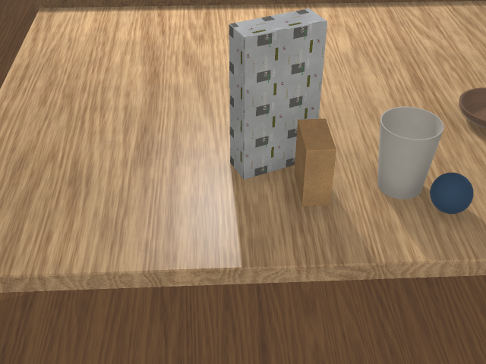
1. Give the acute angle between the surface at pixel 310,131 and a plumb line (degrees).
90
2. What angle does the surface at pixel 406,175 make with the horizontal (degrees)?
84
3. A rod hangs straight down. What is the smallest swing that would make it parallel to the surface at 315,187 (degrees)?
0
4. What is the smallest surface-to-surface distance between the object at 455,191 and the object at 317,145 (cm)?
13
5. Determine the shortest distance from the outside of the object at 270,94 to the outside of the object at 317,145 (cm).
2
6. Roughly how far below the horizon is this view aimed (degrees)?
38
